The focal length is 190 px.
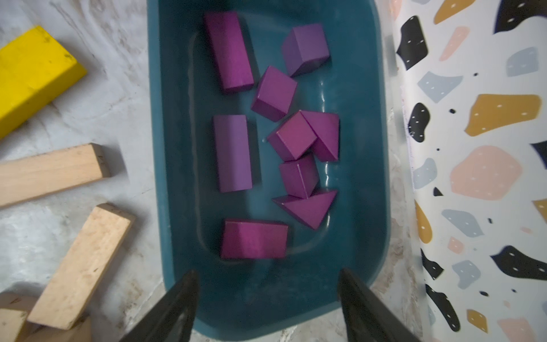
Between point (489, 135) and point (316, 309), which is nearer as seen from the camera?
point (316, 309)

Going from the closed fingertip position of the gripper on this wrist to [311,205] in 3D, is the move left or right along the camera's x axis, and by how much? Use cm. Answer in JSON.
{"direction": "right", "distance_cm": 3.6}

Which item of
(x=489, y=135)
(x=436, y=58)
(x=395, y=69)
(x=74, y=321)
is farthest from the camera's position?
(x=395, y=69)

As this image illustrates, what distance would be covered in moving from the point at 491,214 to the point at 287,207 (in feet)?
0.791

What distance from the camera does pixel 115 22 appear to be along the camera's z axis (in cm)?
15.0

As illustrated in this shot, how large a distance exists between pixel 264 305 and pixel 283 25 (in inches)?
9.02

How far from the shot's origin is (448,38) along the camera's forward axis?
22.3cm

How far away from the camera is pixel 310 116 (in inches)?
6.68

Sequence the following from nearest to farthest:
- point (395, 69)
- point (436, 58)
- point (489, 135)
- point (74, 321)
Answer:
point (74, 321), point (489, 135), point (436, 58), point (395, 69)

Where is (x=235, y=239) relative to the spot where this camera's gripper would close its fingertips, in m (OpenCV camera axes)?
(-0.030, 0.005, 0.068)

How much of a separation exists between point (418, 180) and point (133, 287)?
1.171ft

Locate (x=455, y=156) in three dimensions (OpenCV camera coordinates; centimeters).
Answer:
(23.0, -1.5, 23.6)

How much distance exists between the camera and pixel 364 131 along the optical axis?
0.543ft

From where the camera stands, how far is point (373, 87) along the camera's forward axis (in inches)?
6.14

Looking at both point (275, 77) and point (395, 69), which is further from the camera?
point (395, 69)

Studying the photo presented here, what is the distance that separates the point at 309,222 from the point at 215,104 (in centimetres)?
12.9

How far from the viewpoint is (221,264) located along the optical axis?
169mm

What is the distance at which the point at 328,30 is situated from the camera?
0.183m

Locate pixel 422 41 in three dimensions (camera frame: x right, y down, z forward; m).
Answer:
(0.197, -0.155, 0.247)

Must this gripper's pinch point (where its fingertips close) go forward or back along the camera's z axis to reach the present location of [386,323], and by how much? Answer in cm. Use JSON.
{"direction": "back", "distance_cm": 3.3}

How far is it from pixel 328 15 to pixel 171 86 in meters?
0.152

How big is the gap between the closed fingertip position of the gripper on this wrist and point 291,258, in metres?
0.099

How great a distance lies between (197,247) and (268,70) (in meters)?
0.149

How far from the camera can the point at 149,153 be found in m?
0.157

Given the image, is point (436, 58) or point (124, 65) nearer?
point (124, 65)

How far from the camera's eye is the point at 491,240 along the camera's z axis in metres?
0.219

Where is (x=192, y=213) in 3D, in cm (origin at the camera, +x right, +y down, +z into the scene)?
(-6.4, 3.4, 15.8)
